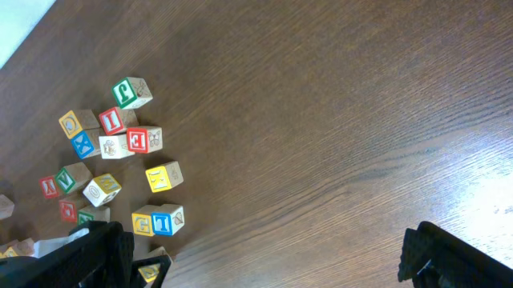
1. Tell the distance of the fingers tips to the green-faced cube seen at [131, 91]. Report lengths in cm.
I estimate 28.3 centimetres.
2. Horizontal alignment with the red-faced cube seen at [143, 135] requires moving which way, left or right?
Left for the red-faced cube seen at [143, 135].
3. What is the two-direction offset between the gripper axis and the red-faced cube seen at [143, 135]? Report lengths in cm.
It's 13.9 centimetres to the left and 5.3 centimetres down.
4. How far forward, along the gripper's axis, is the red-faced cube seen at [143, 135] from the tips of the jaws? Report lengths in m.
Estimated 0.223 metres.
